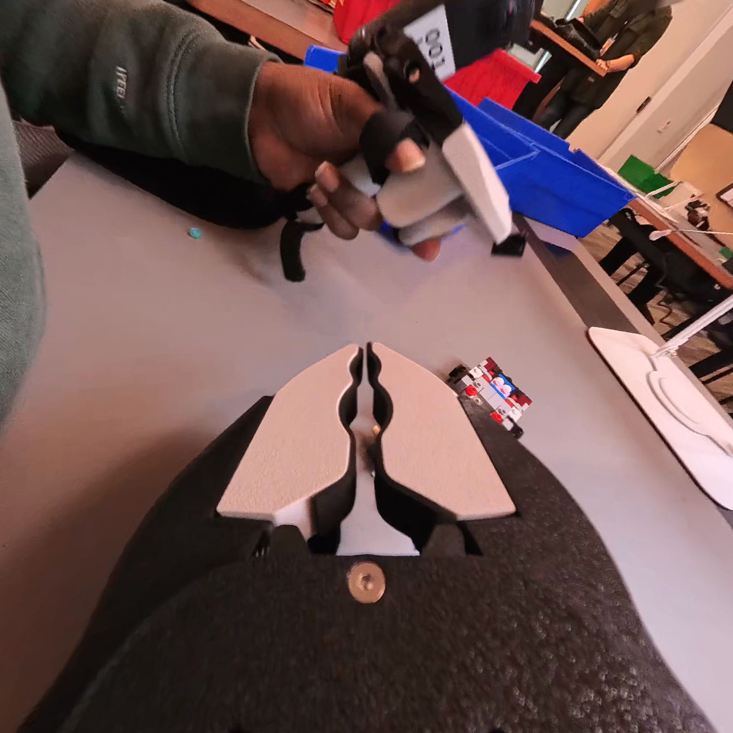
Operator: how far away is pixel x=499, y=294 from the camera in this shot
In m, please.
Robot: Around 0.371 m.
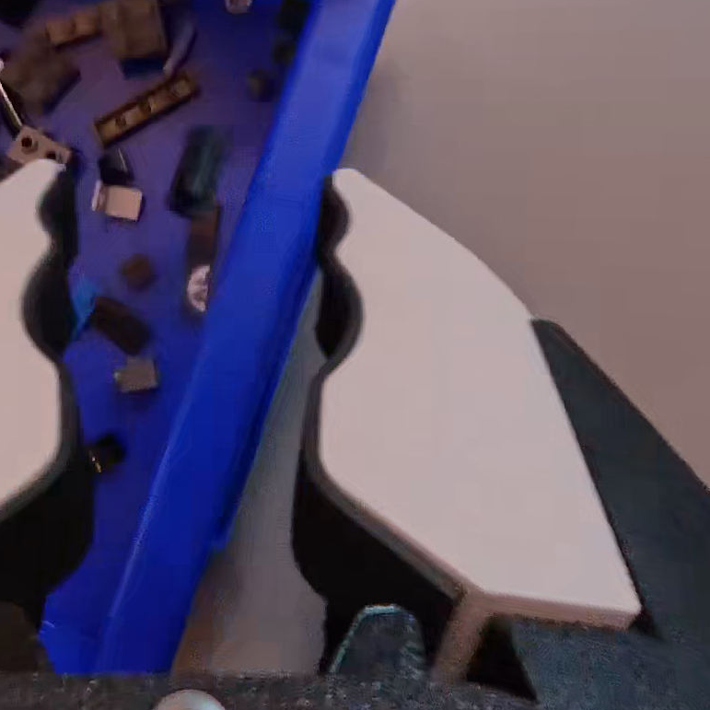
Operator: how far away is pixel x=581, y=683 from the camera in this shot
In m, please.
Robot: Around 0.066 m.
